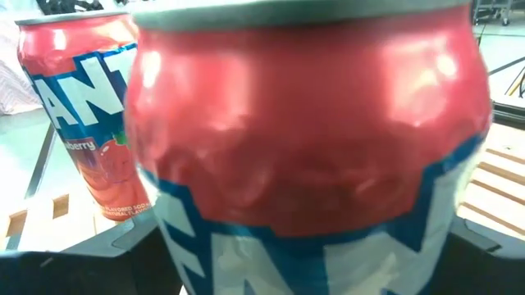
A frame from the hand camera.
[request] Say whether I should move up or down, in my camera's view, to point at the can @ (307, 113). Reply in plain English.
[reply] It has to go up to point at the can @ (307, 113).
[request] Need depth of the can @ (307, 113) from the camera. [centimeters] Reply in plain English.
[reply] It's roughly 4.2 cm from the lens.
